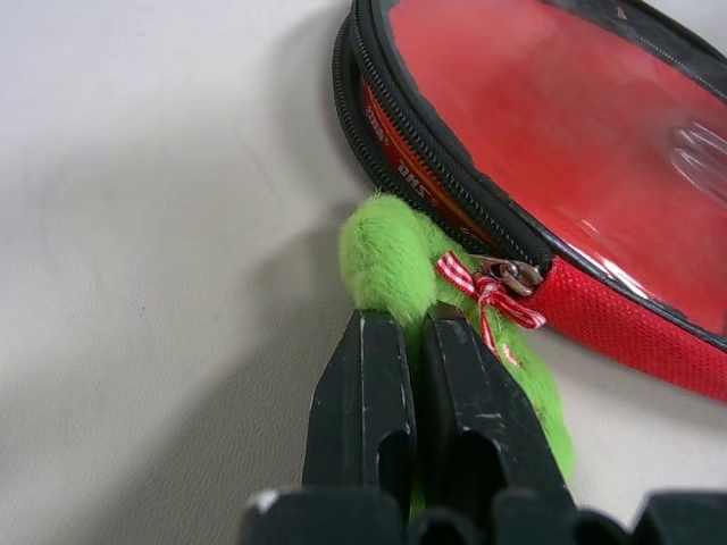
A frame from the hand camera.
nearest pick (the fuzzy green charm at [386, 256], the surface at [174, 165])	The fuzzy green charm at [386, 256]
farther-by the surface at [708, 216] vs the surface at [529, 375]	52 millimetres
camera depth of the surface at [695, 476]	119 millimetres
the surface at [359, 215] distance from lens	102 millimetres
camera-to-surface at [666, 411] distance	127 millimetres
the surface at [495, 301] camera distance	101 millimetres
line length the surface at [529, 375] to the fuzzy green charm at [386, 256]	42 millimetres
